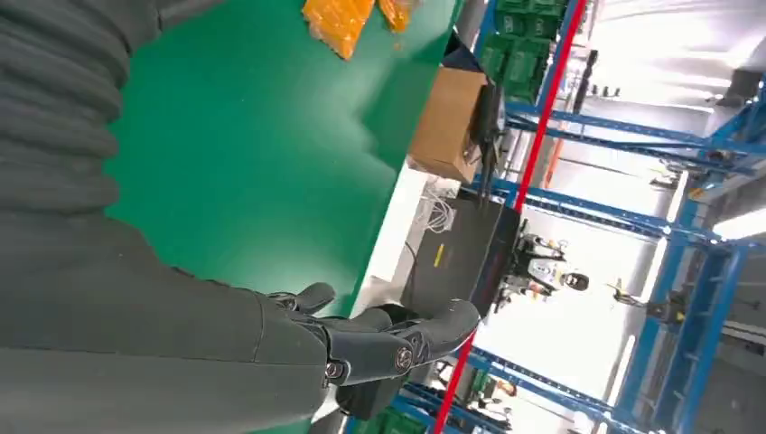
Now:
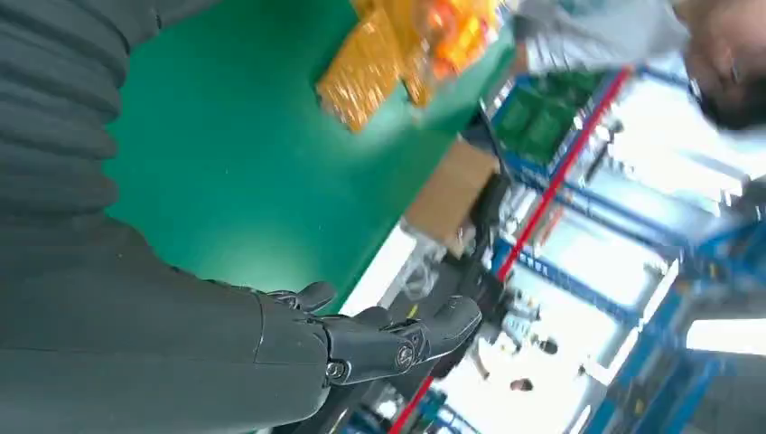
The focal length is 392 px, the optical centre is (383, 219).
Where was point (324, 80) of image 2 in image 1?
[309, 4]
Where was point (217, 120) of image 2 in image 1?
[222, 47]
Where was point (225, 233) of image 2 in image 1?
[253, 168]
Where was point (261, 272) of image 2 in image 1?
[293, 211]
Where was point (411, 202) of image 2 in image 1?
[412, 137]
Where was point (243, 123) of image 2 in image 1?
[245, 51]
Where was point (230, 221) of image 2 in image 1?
[255, 154]
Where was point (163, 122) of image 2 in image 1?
[178, 49]
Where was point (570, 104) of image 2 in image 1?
[540, 37]
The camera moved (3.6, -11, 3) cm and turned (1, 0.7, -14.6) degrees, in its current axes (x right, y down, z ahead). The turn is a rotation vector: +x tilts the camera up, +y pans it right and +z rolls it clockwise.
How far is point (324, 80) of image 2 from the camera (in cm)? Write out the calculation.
Match in image 1: (309, 4)
Lens distortion: small
Corrected for the turn = (309, 4) rotated by (-1, -0.7, 14.6) degrees = (360, 0)
Shift in y = 0 - 80 = -80 px
Pixels from centre = 0 - 219 = -219 px
Depth = (focal length * move down - pixels from centre * move ahead) / shift = (392 * (-11) - (-219) * 3) / (-80) = (-4312 - (-657)) / (-80) = -3655 / (-80) = 45.7 cm
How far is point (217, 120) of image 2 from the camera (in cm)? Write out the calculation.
Match in image 1: (222, 47)
Lens distortion: small
Corrected for the turn = (222, 47) rotated by (-1, -0.7, 14.6) degrees = (265, 19)
Shift in y = 19 - 120 = -101 px
Pixels from centre = 19 - 219 = -200 px
Depth = (focal length * move down - pixels from centre * move ahead) / shift = (392 * (-11) - (-200) * 3) / (-101) = (-4312 - (-600)) / (-101) = -3712 / (-101) = 36.8 cm
